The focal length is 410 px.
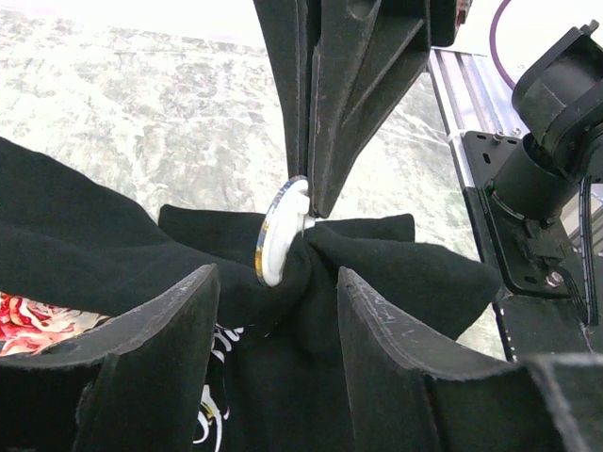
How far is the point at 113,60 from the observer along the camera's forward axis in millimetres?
460

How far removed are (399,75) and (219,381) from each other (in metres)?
0.20

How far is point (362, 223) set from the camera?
334 mm

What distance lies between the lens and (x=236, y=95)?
1.472ft

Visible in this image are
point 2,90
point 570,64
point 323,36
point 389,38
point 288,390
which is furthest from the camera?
point 2,90

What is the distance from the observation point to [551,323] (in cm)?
31.6

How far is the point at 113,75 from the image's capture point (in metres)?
0.44

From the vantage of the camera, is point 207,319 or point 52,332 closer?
point 207,319

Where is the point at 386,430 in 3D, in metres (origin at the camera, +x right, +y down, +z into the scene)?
(0.014, 0.035, 0.069)

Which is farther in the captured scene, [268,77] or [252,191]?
[268,77]

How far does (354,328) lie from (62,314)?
0.792ft

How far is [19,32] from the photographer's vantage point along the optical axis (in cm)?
47.0

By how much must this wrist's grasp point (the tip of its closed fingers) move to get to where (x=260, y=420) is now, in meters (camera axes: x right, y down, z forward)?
(-0.016, 0.098, 0.092)

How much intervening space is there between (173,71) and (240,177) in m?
0.18

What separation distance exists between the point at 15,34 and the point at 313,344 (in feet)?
1.64

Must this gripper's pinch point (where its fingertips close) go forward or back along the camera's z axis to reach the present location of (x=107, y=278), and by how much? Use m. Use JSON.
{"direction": "forward", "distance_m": 0.088}

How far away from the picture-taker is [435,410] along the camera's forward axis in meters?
0.05

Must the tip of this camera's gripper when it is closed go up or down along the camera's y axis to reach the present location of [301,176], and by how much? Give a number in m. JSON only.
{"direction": "up", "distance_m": 0.036}

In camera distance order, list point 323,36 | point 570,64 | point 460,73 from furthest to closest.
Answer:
point 460,73 > point 570,64 > point 323,36

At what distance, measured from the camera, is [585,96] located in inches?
10.74

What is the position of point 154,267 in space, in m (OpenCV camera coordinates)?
(-0.092, 0.026, 0.252)

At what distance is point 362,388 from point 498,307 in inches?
10.67

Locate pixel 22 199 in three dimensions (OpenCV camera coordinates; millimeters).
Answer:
(-224, -21, 319)

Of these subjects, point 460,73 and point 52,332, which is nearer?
point 52,332

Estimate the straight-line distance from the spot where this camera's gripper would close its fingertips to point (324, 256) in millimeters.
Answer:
136

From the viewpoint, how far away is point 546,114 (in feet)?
0.97

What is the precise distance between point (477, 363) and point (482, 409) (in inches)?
0.90
